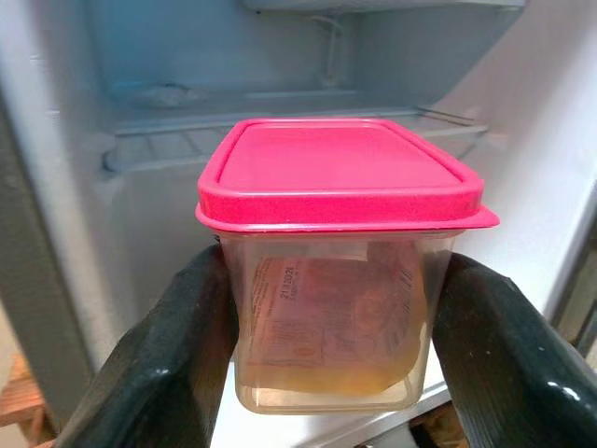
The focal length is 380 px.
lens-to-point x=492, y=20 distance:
35.0 cm
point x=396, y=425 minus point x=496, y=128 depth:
-5.2 cm
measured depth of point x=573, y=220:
33.0 cm
